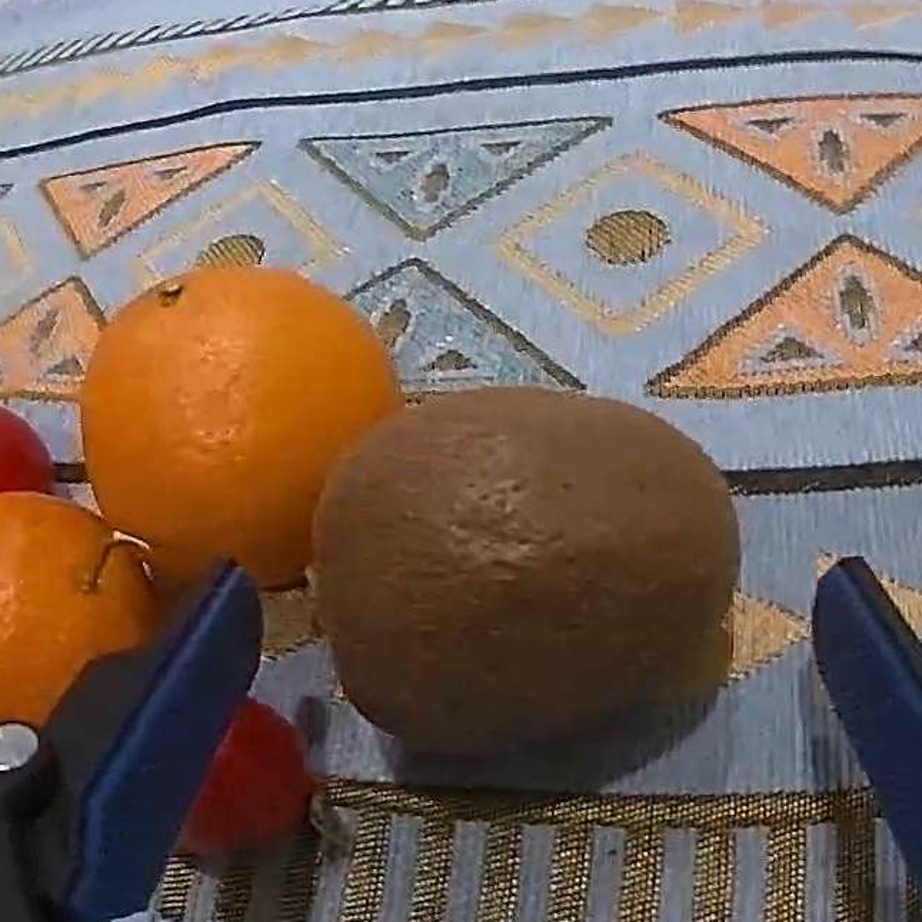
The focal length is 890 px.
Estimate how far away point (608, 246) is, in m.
0.199
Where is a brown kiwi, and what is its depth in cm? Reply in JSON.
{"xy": [523, 556], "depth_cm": 10.1}
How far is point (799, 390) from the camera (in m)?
0.166
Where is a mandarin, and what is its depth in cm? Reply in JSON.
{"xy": [30, 606], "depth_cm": 11.6}
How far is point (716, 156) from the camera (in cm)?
21.3
